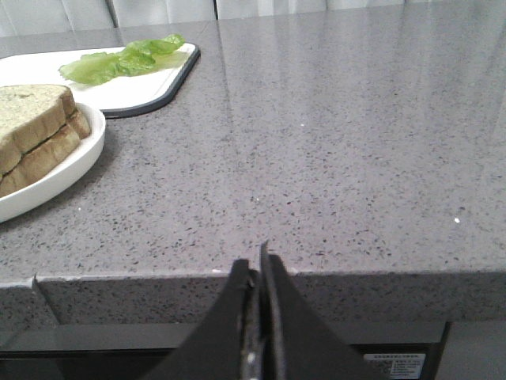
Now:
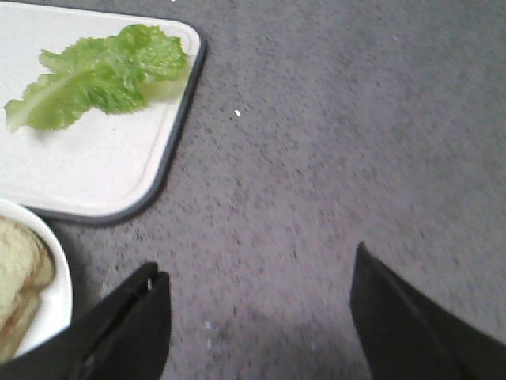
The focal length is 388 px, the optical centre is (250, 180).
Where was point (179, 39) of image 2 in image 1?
[179, 39]
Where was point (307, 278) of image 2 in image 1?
[286, 116]
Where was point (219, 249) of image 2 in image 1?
[218, 114]
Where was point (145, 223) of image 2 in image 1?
[161, 112]
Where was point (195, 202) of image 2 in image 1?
[198, 101]
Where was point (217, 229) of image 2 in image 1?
[216, 108]
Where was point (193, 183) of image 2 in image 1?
[195, 95]
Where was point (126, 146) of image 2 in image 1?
[144, 85]
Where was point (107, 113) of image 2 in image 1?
[129, 76]
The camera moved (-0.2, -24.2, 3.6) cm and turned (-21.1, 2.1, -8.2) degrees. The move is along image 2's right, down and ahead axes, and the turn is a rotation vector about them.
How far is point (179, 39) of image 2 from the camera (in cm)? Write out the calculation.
Match in image 1: (179, 39)
Lens distortion: small
With the camera's turn undone = (179, 39) rotated by (21.1, -2.1, 8.2) degrees = (183, -173)
Parallax in y = -173 - 39 = -212 px
Pixels from centre = -173 - 180 = -353 px
Depth = (focal length * move down - pixels from centre * move ahead) / parallax = (388 * (-24.2) - (-353) * 3.6) / (-212) = (-9389.6 - (-1270.8)) / (-212) = -8118.8 / (-212) = 38.3 cm
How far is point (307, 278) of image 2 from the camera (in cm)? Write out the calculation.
Match in image 1: (286, 116)
Lens distortion: small
With the camera's turn undone = (286, 116) rotated by (21.1, -2.1, 8.2) degrees = (297, -41)
Parallax in y = -41 - 278 = -319 px
Pixels from centre = -41 - 180 = -221 px
Depth = (focal length * move down - pixels from centre * move ahead) / parallax = (388 * (-24.2) - (-221) * 3.6) / (-319) = (-9389.6 - (-795.6)) / (-319) = -8594 / (-319) = 26.9 cm
